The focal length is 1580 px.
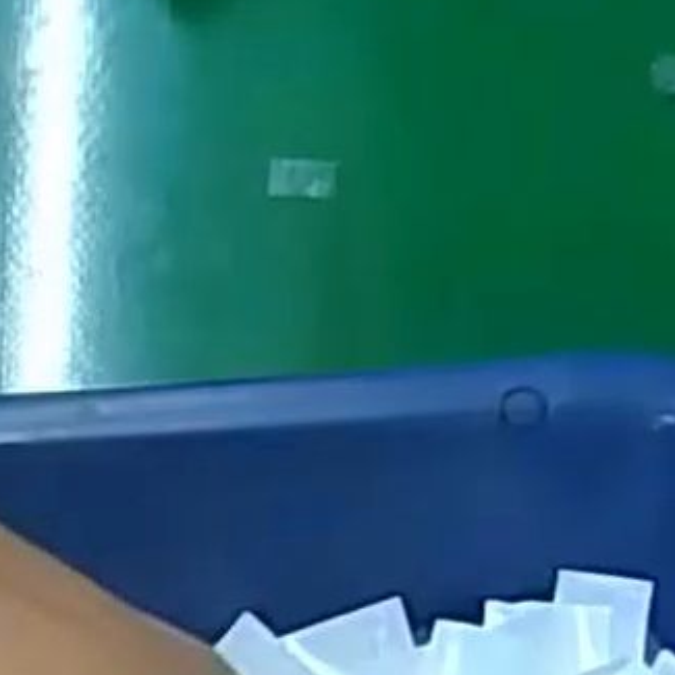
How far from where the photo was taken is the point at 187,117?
61.0cm

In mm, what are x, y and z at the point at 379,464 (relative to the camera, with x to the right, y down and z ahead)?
(6, 19, 241)

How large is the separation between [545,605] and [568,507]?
0.058 feet

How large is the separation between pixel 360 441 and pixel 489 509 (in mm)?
23

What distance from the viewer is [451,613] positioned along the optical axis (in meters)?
0.250

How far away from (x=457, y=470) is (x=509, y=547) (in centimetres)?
1.6

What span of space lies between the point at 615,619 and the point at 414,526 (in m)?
0.036

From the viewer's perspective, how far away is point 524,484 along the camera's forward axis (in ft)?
0.795

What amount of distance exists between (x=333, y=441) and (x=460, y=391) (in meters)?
0.021

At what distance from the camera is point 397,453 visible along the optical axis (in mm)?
241

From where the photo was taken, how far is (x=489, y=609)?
24.9 cm

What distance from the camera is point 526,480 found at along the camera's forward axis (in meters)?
0.242

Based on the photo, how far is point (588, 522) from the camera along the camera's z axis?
0.244m

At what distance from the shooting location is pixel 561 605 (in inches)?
9.83

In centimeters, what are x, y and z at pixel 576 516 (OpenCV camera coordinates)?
(3.7, 2.8, 24.3)

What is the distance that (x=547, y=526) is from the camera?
0.802 feet

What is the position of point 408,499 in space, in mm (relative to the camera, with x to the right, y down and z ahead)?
(11, 25, 244)
